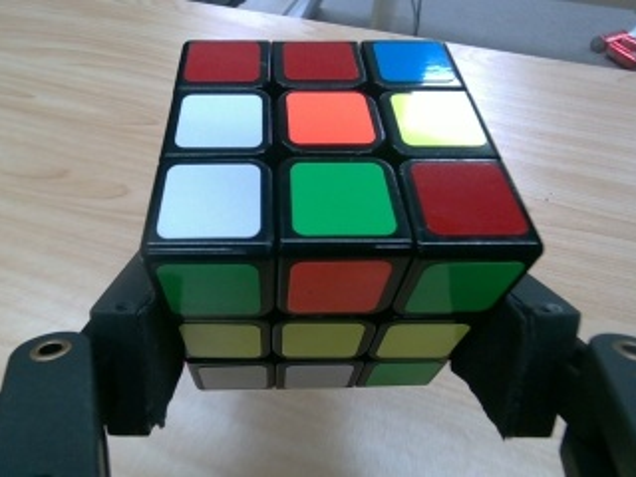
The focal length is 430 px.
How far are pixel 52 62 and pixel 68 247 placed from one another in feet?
0.652

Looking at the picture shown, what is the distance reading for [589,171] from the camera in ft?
0.890

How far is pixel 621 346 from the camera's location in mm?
68

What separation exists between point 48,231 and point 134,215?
0.044 m

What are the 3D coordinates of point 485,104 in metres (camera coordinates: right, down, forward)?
(0.116, -0.094, 0.313)

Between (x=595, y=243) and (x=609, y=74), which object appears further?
(x=609, y=74)

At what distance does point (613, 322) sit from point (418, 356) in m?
0.156

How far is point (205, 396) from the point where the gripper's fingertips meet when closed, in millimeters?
86

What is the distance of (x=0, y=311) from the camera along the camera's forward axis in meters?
0.179

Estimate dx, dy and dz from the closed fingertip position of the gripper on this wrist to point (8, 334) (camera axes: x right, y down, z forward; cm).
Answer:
(-13.0, 3.5, 6.0)

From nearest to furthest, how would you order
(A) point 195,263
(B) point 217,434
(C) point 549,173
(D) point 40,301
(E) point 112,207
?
(A) point 195,263
(B) point 217,434
(D) point 40,301
(E) point 112,207
(C) point 549,173

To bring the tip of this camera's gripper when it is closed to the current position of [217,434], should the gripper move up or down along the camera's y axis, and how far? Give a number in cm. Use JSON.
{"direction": "down", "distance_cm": 6.6}

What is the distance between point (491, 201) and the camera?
0.225 ft

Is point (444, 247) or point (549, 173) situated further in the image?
point (549, 173)

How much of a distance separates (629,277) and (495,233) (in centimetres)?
19.8

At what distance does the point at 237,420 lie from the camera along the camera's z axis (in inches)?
6.30

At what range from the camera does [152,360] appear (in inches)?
2.73

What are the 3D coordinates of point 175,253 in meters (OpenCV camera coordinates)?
(-0.020, 0.002, 0.059)

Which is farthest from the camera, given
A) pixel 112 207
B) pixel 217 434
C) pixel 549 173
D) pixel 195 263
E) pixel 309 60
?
pixel 549 173

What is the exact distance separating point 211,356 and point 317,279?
0.111ft

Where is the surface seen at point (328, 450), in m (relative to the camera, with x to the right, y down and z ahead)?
(0.004, 0.077, 0.157)

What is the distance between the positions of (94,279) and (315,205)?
16.7cm

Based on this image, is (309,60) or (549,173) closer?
(309,60)

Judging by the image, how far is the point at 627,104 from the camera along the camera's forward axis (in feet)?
1.061

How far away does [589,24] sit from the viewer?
1.808m

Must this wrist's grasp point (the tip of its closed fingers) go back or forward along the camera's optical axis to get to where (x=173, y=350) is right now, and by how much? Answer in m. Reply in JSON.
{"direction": "back", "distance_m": 0.033}

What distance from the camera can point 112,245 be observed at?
0.682 feet
